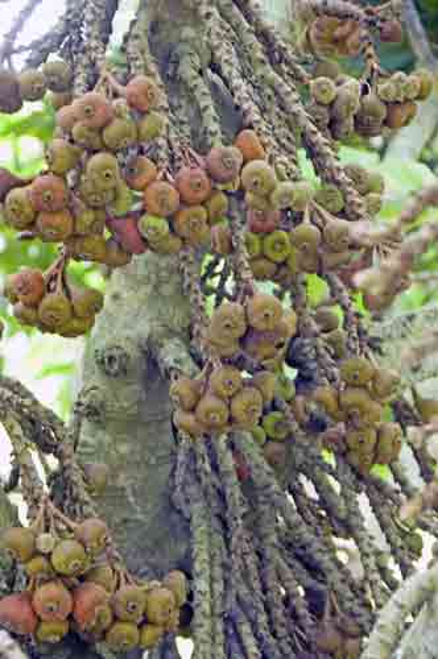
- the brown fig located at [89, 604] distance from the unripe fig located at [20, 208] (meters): 0.31
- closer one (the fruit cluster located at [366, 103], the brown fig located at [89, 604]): brown fig
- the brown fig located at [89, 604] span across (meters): 0.04
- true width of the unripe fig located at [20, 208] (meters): 0.03
